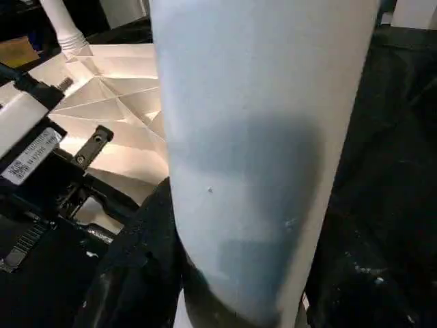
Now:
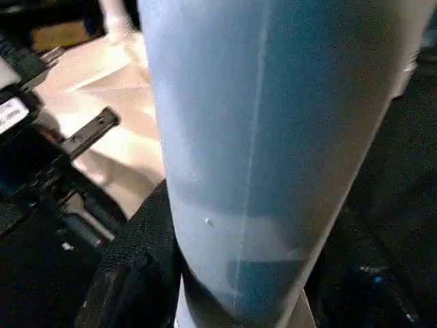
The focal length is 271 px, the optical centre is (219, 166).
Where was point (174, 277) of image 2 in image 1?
on the gripper
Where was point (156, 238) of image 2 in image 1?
on the gripper
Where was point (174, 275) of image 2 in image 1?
on the gripper
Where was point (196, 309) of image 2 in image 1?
on the gripper
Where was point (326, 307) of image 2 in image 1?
on the gripper
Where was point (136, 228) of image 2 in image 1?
on the gripper
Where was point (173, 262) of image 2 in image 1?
on the gripper
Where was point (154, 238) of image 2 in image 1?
on the gripper
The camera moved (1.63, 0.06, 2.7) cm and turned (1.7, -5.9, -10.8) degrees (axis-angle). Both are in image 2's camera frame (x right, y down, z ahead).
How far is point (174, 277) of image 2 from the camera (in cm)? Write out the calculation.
Match in image 1: it moves with the camera, so can't triangulate
Depth ≈ 6.9 cm
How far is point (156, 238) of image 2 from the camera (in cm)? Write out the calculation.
Match in image 1: it moves with the camera, so can't triangulate
Depth ≈ 6.7 cm
